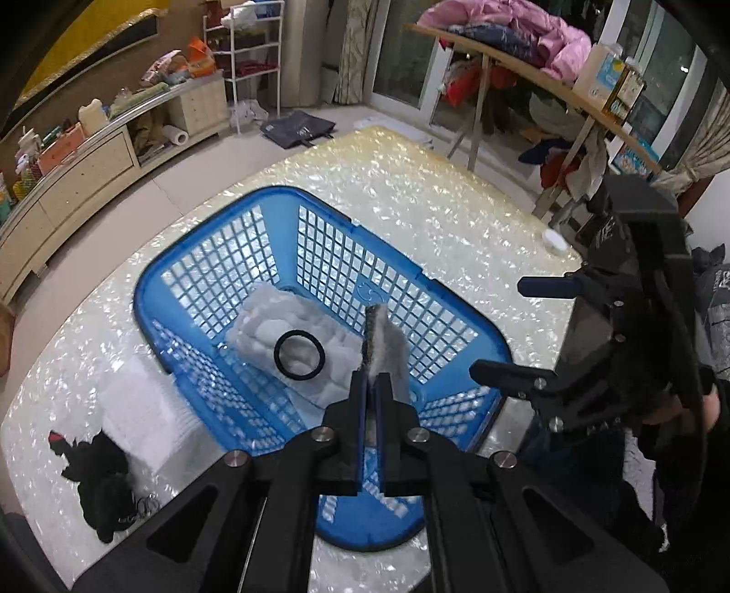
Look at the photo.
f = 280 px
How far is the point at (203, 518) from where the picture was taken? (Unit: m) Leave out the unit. 0.047
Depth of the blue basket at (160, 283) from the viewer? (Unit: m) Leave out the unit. 0.180
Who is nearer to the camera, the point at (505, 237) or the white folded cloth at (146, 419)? white folded cloth at (146, 419)
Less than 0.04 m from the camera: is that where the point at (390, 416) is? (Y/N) N.
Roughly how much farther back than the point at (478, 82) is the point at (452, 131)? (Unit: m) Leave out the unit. 1.040
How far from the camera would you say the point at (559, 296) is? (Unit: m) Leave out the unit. 0.183
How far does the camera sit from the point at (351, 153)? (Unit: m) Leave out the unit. 0.503
